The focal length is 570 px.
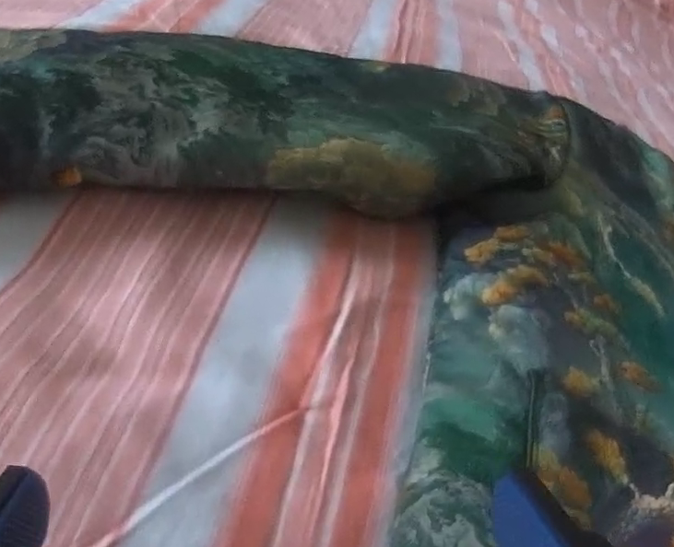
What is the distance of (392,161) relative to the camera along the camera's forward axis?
27.3cm

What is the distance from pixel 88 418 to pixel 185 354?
4.5cm

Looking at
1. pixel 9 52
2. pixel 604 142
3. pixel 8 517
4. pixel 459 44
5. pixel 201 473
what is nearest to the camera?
pixel 8 517

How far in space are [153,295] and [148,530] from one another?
95 millimetres

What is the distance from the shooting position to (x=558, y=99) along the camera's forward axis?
47.2 centimetres

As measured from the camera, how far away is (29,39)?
27.2cm

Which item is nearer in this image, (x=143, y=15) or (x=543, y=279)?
(x=543, y=279)

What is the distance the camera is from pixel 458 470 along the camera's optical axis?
0.589ft

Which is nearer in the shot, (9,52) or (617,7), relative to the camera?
(9,52)

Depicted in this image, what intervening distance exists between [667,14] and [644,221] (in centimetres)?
151.7

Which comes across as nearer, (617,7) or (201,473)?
(201,473)

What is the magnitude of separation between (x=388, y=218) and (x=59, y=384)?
17.8 centimetres

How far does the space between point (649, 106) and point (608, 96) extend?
16.6 cm

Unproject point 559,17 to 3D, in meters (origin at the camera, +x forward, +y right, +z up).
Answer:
(1.024, 0.466, 0.527)

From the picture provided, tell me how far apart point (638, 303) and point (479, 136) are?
0.457 feet

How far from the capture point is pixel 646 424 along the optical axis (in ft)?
0.785

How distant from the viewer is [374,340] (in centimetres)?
23.8

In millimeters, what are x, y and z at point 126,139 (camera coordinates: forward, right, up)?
(231, -90, 60)

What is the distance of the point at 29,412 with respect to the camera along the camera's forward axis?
0.538ft

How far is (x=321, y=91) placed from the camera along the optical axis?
0.325 metres

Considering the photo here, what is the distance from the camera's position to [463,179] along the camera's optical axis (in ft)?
0.959

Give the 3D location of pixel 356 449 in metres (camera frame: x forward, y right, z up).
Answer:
(0.200, 0.008, -0.064)

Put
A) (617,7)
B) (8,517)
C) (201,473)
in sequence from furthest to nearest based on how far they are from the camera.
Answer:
(617,7)
(201,473)
(8,517)
